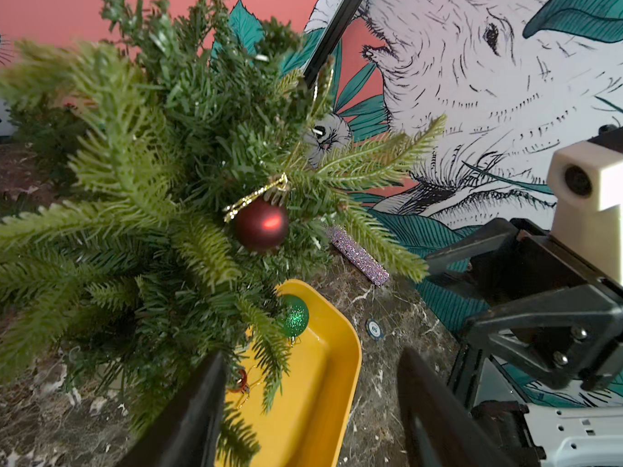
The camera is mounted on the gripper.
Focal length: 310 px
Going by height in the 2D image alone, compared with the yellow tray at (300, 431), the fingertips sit higher.
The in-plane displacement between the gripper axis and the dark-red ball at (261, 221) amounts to 2.2 cm left and 1.3 cm up.
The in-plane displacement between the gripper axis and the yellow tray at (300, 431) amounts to 1.2 cm left and 35.8 cm down.
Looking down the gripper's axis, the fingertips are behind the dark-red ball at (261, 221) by 5.6 cm.
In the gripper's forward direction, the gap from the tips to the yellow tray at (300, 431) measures 16.3 cm.
